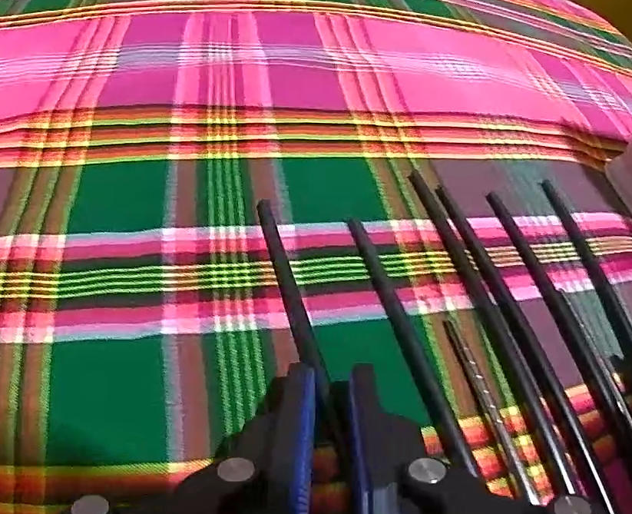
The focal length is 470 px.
Of point column 94, row 269 and point column 91, row 506, the shallower in depth is point column 91, row 506.
The distance from the camera to point column 487, row 436 is 5.0 inches.
The Euclidean distance from point column 190, row 40 to point column 94, row 269 measures 6.1 inches.
Looking through the camera, point column 190, row 40 is about 9.2 inches away.
